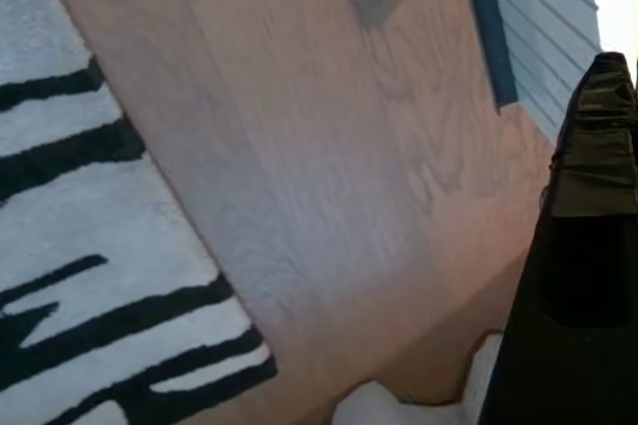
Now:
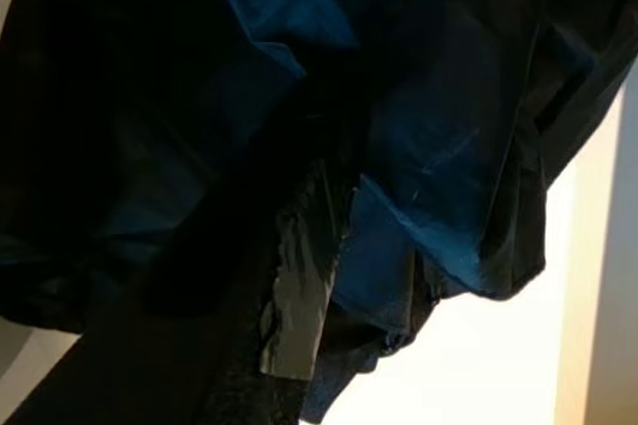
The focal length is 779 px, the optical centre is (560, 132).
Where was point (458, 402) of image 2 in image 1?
out of view
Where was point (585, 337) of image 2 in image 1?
out of view
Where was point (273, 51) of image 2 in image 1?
out of view
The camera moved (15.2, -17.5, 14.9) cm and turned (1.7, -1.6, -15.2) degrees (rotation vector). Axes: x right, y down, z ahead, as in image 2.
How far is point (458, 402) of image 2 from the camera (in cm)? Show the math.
Same point in image 1: out of view, so can't triangulate
Depth ≈ 33.0 cm
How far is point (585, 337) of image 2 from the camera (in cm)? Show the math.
Same point in image 1: out of view, so can't triangulate
Depth ≈ 33.0 cm
